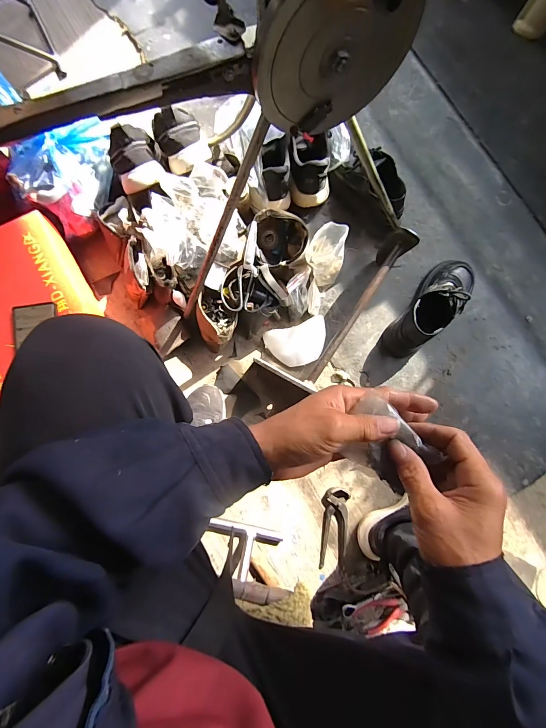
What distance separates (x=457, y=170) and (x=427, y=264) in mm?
238

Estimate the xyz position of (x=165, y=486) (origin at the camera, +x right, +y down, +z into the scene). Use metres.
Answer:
(-0.078, 0.089, 0.240)

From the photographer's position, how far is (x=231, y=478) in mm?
267

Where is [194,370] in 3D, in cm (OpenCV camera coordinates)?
(-16.5, 1.3, 69.8)

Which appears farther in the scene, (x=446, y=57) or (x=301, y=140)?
(x=446, y=57)

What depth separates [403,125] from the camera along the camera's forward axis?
77.1 cm

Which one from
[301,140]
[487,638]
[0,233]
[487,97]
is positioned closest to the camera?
[487,638]

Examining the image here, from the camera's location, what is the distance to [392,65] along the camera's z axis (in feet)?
1.16

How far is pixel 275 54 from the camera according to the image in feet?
0.99

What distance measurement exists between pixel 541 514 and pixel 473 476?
2.012 feet

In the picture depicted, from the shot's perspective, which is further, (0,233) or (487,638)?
(0,233)

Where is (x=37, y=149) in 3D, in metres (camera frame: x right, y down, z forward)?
(-0.418, -0.381, 0.589)

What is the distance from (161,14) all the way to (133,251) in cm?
58.8

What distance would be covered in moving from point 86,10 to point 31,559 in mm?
1107

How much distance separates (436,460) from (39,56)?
106.0 cm

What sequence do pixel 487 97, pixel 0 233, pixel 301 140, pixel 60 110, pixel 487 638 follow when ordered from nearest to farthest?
pixel 487 638
pixel 60 110
pixel 0 233
pixel 301 140
pixel 487 97

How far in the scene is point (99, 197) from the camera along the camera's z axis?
0.64 metres

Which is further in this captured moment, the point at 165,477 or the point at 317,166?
the point at 317,166

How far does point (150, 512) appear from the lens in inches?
9.09

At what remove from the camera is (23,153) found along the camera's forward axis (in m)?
0.59

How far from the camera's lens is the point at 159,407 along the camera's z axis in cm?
32.9

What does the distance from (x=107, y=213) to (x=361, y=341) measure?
0.56m

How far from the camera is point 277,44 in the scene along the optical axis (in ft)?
0.96
